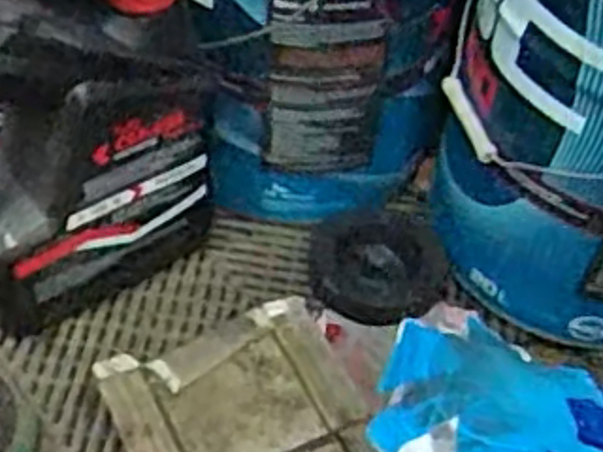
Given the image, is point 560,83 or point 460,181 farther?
point 460,181

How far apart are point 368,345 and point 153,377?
17.6cm

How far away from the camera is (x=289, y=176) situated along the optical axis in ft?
3.078

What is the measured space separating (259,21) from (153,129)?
118 mm

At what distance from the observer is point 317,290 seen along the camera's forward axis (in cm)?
94.5

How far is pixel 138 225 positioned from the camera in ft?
2.829

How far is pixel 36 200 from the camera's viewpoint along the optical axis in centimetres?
80.5

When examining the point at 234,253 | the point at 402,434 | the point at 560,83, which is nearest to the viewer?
the point at 402,434

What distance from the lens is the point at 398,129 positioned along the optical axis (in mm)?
930

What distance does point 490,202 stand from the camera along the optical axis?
856 millimetres

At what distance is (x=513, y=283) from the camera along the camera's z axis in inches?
34.87

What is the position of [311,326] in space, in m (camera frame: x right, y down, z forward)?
(0.009, 0.084, 0.892)

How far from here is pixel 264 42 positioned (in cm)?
83.6

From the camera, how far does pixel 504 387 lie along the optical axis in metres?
0.611

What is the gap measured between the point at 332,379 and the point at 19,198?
28.3 cm

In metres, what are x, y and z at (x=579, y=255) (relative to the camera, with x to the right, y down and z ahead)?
(0.215, 0.022, 0.830)

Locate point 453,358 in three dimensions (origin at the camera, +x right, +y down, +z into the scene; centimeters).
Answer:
(8.9, 7.8, 63.4)

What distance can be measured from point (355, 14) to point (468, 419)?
34.6 centimetres

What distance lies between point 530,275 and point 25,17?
442 millimetres

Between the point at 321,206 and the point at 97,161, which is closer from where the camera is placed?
the point at 97,161

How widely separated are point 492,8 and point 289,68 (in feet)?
0.561

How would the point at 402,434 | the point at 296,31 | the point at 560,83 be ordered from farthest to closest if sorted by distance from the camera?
the point at 296,31 > the point at 560,83 > the point at 402,434

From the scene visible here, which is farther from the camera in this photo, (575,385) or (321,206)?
(321,206)
